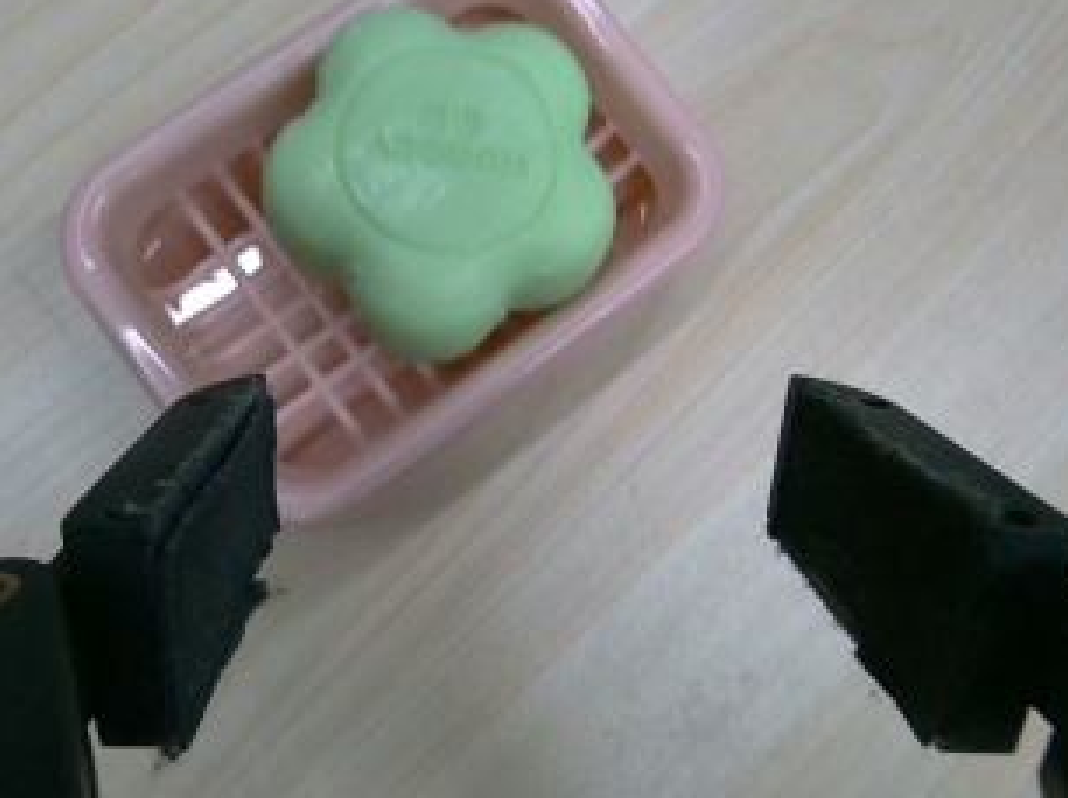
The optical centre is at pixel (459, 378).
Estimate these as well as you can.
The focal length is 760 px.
how far is the green flower-shaped soap from the camera along each axis (x right, y up, z forward)? give three numbers in cm.
(-0.4, 3.4, 13.4)

